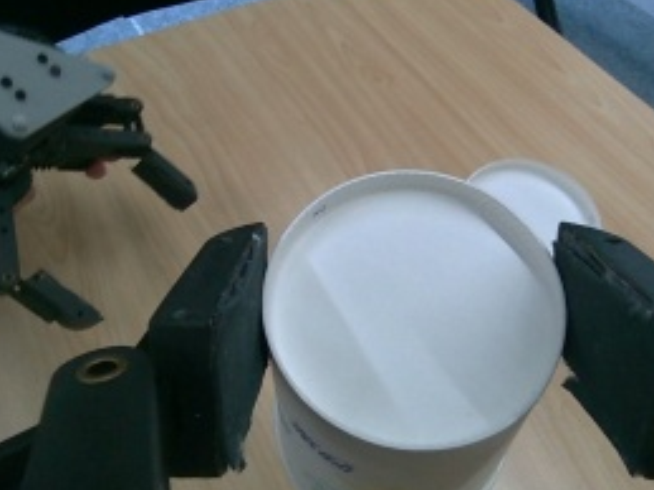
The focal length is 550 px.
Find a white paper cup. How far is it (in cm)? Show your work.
Position in the image: (412, 296)
Edges: (273, 352), (559, 352)
Span in pixels = 559 - 273 = 286 px
True span ≈ 4.5 cm
Distance from the camera = focal length × true span / span in pixels = 550 × 4.5 / 286 = 8.7 cm
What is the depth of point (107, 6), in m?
0.693
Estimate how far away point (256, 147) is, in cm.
45.2
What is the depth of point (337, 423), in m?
0.079
